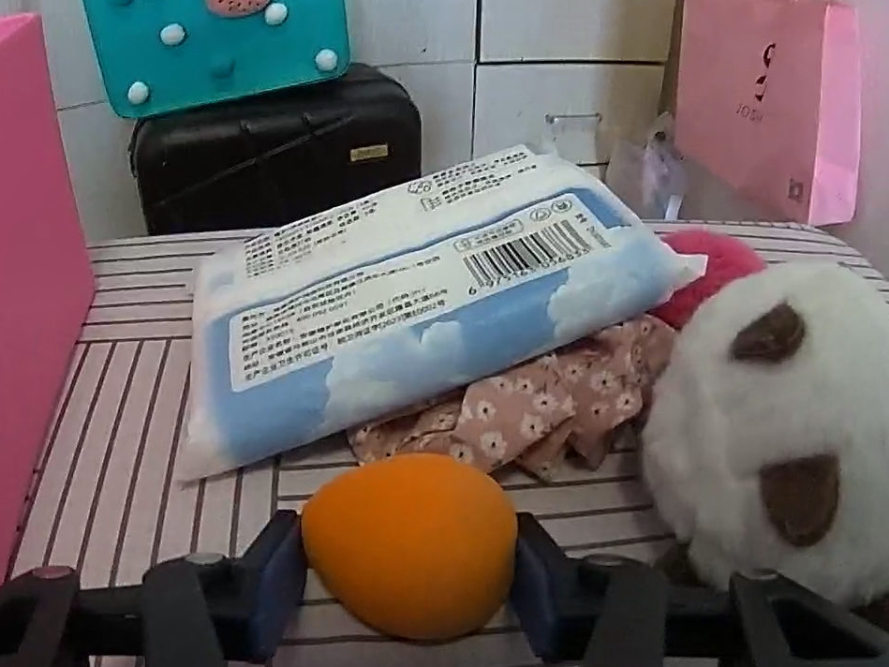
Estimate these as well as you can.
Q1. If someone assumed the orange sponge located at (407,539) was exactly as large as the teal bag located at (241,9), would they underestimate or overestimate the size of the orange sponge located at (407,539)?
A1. Overestimate

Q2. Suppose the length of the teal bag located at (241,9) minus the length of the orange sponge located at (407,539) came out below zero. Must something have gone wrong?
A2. Yes

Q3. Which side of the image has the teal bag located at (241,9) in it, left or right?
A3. Left

